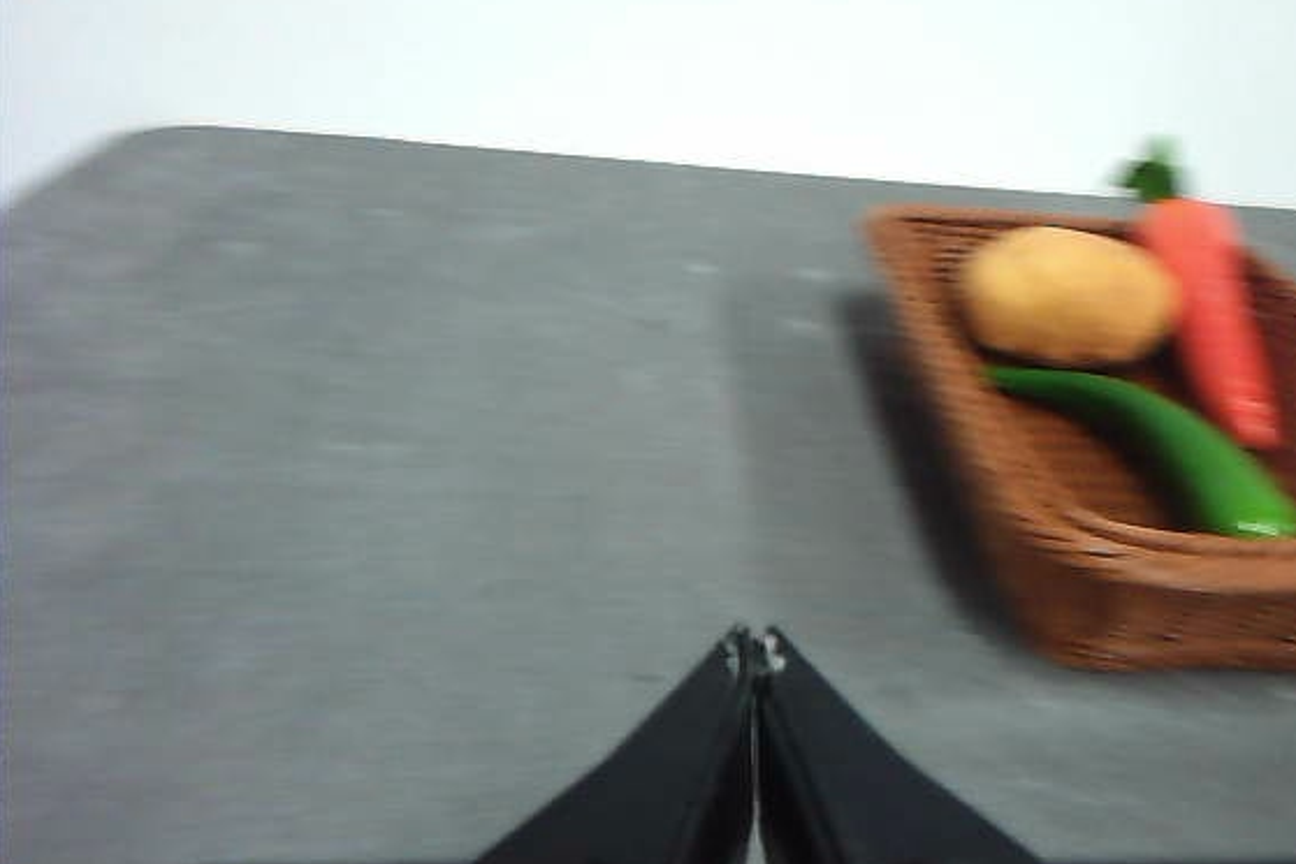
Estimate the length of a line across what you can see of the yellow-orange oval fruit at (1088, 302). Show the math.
True span ≈ 9.8 cm
Endpoints: (954, 276), (1174, 320)
Apparent span = √((1174 - 954)² + (320 - 276)²) = 224 px
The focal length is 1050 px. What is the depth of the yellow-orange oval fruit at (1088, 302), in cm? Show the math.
Distance = focal length × true span / apparent span = 1050 × 9.8 / 224 = 45.9 cm
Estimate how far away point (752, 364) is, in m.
0.475
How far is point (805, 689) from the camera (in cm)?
11.2
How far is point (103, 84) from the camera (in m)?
0.651
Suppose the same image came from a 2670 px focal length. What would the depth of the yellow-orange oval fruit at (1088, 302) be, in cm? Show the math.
Distance = focal length × true span / apparent span = 2670 × 9.8 / 224 = 116.8 cm
